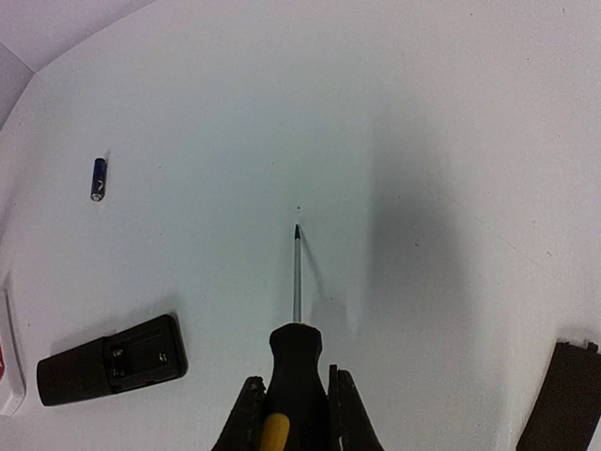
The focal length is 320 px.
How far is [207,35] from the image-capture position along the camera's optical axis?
294mm

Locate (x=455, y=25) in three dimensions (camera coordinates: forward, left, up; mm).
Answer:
(199, -128, 158)

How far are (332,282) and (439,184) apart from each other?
0.076 meters

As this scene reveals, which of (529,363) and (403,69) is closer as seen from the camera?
(529,363)

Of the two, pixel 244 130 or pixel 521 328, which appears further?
pixel 244 130

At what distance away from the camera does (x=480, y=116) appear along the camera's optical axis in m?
0.165

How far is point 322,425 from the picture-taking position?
7.1 cm

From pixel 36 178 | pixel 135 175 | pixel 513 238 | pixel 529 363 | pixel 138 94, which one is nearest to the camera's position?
pixel 529 363

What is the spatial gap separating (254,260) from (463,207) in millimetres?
115

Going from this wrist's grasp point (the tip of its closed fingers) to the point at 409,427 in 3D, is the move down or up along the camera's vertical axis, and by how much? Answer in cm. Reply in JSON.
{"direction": "down", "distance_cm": 3.9}

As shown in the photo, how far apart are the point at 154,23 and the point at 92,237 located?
32.6 cm

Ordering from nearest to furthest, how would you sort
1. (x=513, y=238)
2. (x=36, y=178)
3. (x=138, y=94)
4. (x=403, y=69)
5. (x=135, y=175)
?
(x=513, y=238)
(x=403, y=69)
(x=135, y=175)
(x=138, y=94)
(x=36, y=178)

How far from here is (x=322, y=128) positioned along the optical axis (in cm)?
19.6

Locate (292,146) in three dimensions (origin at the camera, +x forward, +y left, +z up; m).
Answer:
(0.198, 0.001, 0.050)

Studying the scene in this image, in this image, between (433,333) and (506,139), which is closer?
(433,333)

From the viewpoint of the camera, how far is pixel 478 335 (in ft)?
0.413

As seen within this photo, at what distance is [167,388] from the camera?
0.531 feet

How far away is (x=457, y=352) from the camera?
12.6 cm

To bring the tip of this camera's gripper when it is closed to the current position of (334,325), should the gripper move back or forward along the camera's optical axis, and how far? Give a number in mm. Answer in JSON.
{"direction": "forward", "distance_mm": 56}

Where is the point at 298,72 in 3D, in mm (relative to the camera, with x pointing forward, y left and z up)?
(224, -3, 115)

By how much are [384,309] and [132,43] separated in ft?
1.477

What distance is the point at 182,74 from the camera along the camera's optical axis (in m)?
0.275

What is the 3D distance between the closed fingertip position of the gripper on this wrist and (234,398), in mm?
74

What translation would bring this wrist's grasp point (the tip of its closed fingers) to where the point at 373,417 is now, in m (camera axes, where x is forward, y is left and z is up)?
(0.033, -0.037, -0.035)

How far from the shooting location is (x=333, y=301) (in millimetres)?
154

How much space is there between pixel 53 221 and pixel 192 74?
20.0 centimetres

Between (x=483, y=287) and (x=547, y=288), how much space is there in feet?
0.115
